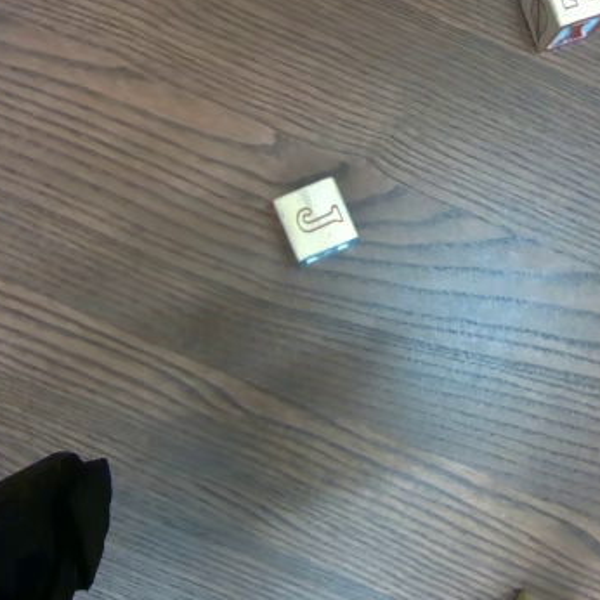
<question>how far the pale wooden cube seen at x=314, y=215 from gripper fingers
No need to be exact.</question>
<answer>175 mm.</answer>
